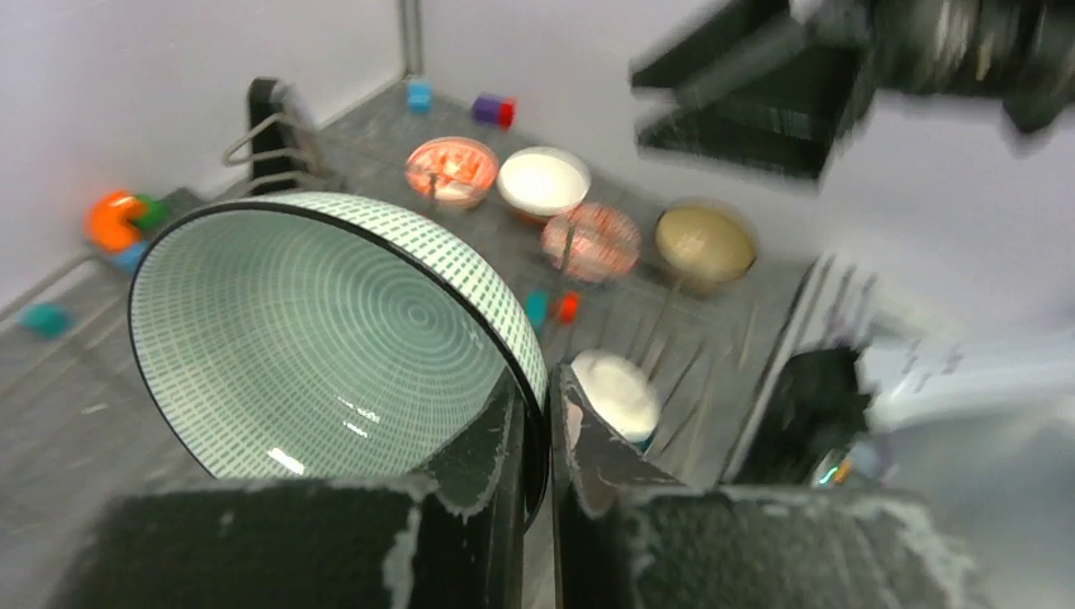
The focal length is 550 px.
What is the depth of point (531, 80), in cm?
83.2
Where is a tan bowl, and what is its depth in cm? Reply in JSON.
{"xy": [704, 237], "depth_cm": 69.6}
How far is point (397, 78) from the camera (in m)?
0.921
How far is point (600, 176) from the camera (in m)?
0.835
